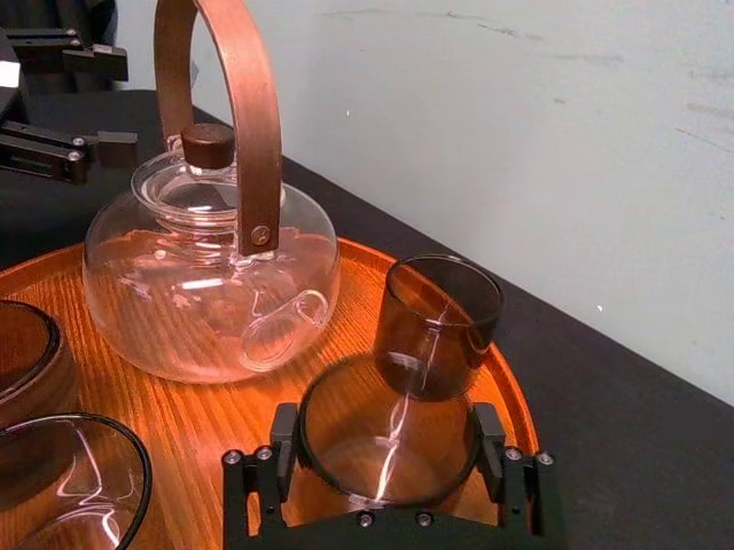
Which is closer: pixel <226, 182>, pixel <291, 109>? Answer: pixel <226, 182>
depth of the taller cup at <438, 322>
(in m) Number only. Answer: 0.226
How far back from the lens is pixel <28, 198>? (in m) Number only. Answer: 0.394
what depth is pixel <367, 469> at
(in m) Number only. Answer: 0.188
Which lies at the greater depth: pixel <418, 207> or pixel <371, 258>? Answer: pixel <418, 207>
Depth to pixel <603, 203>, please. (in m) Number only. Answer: 0.317
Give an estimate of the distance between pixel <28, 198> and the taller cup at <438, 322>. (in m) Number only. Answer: 0.386
